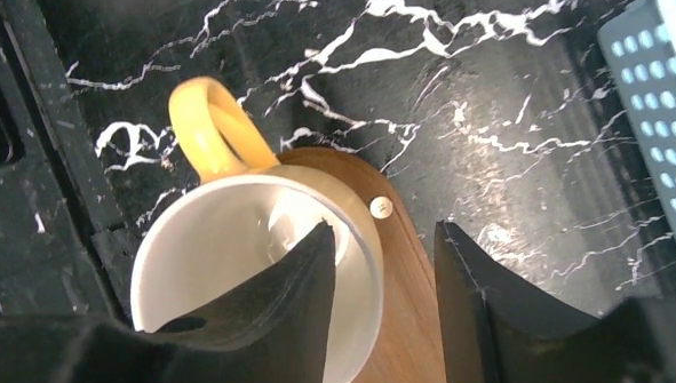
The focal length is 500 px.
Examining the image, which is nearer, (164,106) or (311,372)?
(311,372)

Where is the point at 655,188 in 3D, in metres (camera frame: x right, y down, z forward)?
(0.180, -0.002, 0.262)

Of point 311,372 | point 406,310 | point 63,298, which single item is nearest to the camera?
point 311,372

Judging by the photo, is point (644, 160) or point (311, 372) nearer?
point (311, 372)

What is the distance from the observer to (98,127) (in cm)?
29.8

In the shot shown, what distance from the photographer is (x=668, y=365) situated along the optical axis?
3.1 cm

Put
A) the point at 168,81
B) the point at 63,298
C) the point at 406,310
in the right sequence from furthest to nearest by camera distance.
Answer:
the point at 63,298
the point at 168,81
the point at 406,310

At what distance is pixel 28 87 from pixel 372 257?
252mm

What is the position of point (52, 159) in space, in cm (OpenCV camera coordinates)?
(-16.6, -1.9, 30.7)

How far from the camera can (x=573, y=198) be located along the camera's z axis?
272 millimetres

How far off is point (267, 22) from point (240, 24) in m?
0.015

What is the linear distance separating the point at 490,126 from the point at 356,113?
0.076m

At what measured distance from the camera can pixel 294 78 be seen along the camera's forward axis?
282 mm

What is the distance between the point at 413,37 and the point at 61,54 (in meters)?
0.200

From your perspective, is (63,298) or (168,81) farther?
(63,298)

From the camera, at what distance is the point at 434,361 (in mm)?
264

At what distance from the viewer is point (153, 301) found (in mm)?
167

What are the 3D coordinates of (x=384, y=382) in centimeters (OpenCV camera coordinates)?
(2.6, 10.2, 26.8)

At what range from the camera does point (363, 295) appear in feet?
0.532

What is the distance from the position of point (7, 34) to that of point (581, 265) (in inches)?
14.02

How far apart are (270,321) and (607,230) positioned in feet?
0.838

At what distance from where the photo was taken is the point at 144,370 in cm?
4.4

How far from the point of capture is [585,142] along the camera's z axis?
0.878ft
